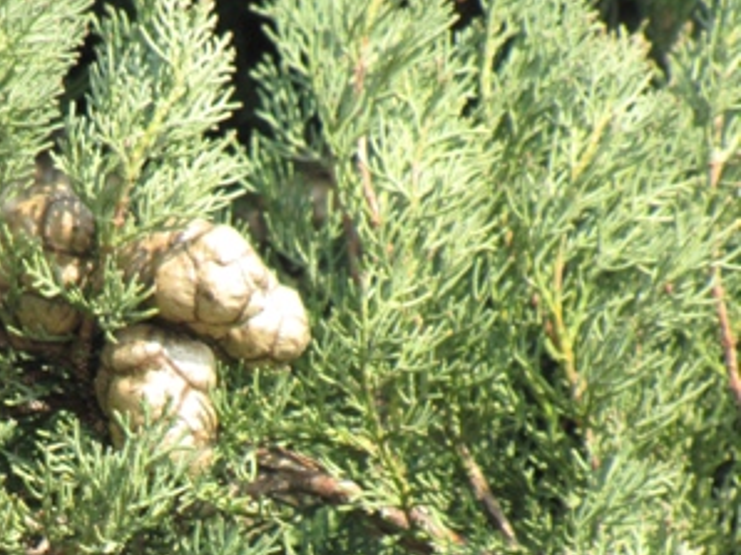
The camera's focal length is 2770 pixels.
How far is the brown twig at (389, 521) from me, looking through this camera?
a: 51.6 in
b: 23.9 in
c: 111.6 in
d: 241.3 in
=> b
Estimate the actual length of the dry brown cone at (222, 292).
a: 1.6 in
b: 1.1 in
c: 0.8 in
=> a
